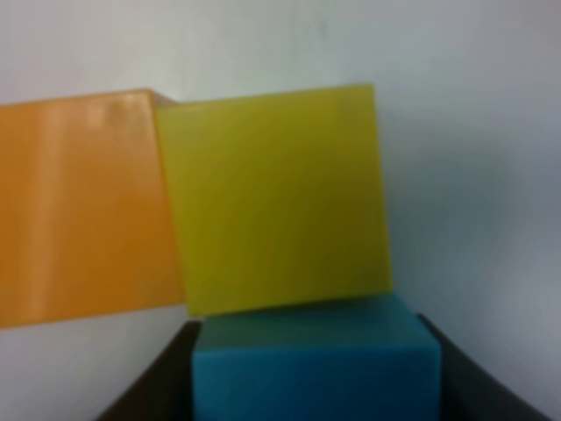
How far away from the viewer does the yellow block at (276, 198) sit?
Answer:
About 9.5 centimetres.
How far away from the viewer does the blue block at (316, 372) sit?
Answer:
About 8.9 centimetres.
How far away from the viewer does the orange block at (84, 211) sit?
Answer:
About 9.8 centimetres.
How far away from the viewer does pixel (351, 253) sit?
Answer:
About 9.7 centimetres.
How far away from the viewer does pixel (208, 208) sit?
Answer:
About 9.4 centimetres.
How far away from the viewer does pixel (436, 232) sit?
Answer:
About 14.3 centimetres.
